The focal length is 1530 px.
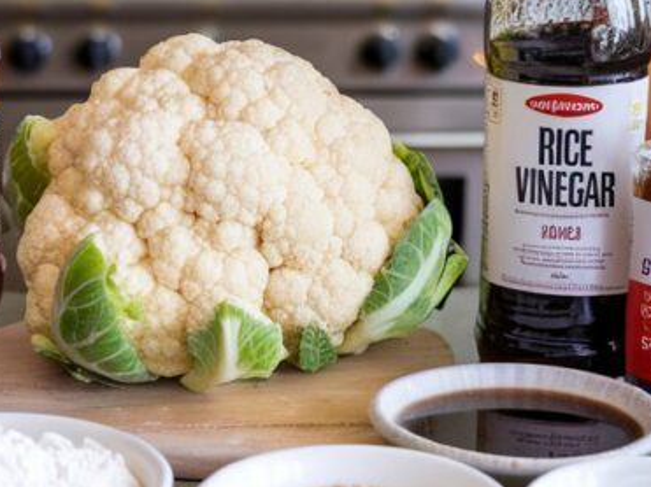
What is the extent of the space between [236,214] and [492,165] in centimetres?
17

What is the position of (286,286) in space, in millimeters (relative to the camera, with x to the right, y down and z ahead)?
(-26, 29, 1026)

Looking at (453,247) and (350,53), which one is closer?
(453,247)

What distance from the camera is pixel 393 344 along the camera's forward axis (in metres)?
1.12

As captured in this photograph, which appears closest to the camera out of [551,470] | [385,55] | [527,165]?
[551,470]

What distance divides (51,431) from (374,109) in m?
1.40

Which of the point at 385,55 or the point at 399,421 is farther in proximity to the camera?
the point at 385,55

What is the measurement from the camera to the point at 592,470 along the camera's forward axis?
839 millimetres

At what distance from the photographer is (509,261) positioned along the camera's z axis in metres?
1.02

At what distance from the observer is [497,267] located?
1026mm

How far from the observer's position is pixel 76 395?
3.32 ft

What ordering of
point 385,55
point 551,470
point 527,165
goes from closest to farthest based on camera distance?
point 551,470
point 527,165
point 385,55

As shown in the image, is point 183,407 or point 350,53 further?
point 350,53

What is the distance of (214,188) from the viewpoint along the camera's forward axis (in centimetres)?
102

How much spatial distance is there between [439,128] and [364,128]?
117 cm

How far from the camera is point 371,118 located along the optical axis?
110 cm

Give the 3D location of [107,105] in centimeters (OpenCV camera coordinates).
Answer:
(-15, -10, 105)

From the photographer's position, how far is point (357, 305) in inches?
41.3

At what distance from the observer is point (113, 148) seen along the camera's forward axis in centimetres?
102

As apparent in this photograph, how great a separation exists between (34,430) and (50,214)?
8.4 inches

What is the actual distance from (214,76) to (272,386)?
0.22 meters

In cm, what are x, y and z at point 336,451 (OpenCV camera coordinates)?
(1, 11, 86)

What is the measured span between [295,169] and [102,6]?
1199 millimetres
